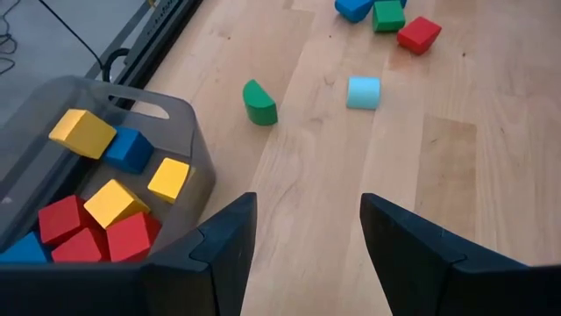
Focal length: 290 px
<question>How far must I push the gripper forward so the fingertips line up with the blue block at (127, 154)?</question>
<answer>136 millimetres</answer>
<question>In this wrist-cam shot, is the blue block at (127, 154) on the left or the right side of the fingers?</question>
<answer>left</answer>
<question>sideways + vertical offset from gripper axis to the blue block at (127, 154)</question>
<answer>left 146 millimetres, then down 23 millimetres</answer>
